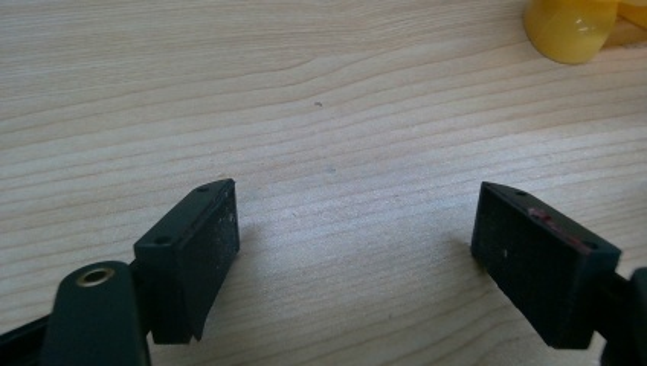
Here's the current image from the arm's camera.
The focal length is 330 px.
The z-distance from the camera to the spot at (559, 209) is 11 cm.
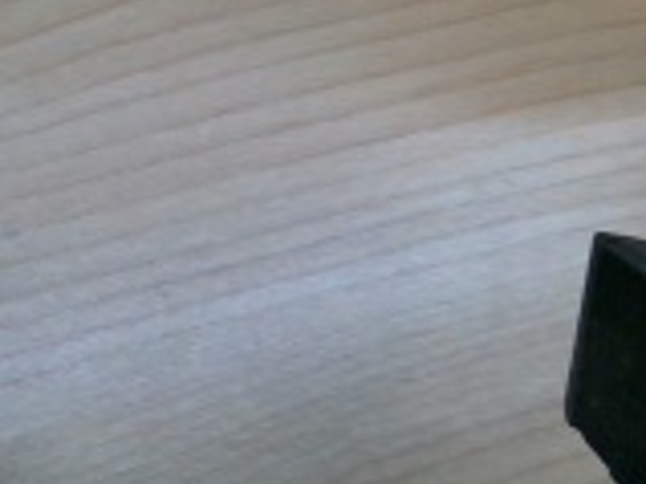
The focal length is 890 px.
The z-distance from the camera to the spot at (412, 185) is 15 cm.
